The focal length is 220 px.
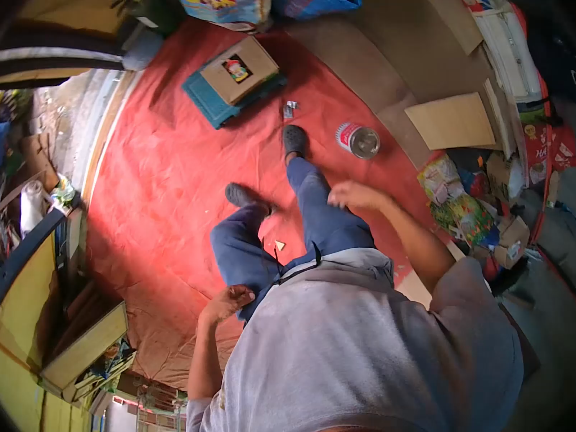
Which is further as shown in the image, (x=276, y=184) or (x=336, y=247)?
(x=276, y=184)

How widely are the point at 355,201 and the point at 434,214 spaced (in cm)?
135.7

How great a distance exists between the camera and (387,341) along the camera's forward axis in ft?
0.603

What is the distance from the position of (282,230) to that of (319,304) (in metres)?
1.129

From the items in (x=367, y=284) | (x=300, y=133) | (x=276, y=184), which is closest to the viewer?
(x=367, y=284)

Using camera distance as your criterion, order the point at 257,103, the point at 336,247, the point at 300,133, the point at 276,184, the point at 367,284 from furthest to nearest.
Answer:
the point at 276,184 → the point at 300,133 → the point at 257,103 → the point at 336,247 → the point at 367,284

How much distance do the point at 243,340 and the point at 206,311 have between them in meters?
0.200

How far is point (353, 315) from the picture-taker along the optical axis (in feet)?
0.777

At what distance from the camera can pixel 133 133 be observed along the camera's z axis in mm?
915

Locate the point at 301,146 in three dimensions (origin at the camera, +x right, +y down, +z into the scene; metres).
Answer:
(0.071, -0.366, 1.124)

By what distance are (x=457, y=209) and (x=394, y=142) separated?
57.4cm

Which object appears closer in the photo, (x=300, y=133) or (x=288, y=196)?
(x=300, y=133)

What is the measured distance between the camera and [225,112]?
0.897 meters

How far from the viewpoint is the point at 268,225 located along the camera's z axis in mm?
1350

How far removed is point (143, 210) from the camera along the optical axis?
3.759ft

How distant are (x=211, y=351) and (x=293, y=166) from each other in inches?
32.09

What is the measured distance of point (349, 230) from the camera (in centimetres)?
53.9

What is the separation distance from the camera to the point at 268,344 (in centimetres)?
26.4

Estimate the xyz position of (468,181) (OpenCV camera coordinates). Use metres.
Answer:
(1.306, -0.253, 1.191)

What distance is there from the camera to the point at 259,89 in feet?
2.874

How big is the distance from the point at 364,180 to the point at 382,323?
4.056 feet

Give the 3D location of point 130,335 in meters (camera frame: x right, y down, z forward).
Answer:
(-1.697, 1.284, 1.677)

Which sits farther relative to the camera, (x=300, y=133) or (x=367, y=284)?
(x=300, y=133)
